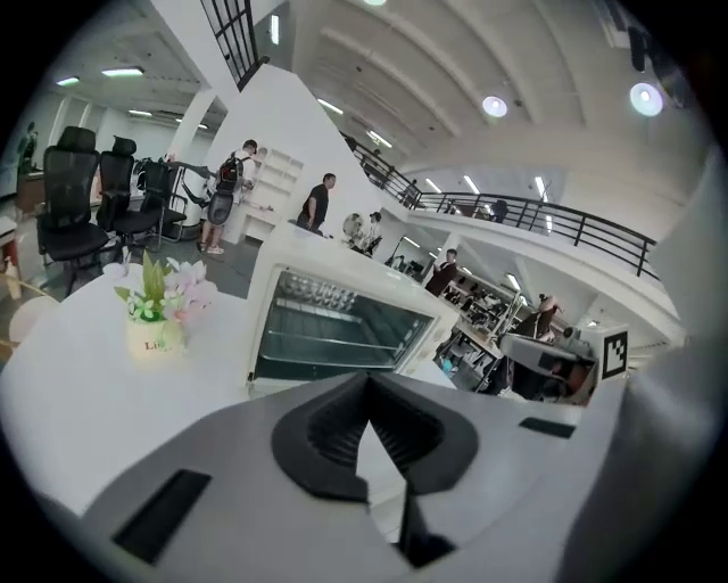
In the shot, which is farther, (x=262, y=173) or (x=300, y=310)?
(x=262, y=173)

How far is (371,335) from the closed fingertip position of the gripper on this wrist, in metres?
0.384

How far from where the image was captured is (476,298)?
320.3 centimetres

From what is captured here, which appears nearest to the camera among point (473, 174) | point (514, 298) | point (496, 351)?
point (496, 351)

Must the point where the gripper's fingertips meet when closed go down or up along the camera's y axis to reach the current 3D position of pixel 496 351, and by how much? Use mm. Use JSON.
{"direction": "down", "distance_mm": 625}

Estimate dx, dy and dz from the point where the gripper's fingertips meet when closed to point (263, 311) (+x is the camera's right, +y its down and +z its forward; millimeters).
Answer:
(-134, -27, 85)

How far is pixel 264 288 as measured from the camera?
0.591 feet

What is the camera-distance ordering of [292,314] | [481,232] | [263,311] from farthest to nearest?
[481,232] > [292,314] > [263,311]

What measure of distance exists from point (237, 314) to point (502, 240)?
4174 millimetres

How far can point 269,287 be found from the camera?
184 mm

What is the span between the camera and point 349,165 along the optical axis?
3255 mm

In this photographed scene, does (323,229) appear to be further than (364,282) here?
Yes

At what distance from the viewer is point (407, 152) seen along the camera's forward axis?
6616 millimetres

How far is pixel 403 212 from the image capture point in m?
5.584

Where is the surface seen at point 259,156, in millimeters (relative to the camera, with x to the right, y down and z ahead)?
(-1966, -2520, 2438)

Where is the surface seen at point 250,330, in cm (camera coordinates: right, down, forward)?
(-14.7, 5.2, 19.6)

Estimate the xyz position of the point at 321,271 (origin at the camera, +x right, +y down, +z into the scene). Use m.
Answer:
(-0.052, -0.023, 0.202)

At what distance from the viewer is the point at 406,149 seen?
6.505 metres

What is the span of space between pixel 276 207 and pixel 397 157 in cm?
723.3

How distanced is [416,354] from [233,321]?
0.460m

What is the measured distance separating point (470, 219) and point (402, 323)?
431.9cm

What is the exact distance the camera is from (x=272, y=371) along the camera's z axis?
26.4 centimetres

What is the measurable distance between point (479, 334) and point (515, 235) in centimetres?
226.1

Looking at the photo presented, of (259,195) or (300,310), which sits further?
(259,195)

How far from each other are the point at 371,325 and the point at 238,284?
2036mm

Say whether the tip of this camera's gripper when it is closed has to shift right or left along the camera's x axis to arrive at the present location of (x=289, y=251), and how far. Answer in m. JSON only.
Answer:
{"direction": "left", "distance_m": 0.093}

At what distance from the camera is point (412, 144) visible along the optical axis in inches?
234.16
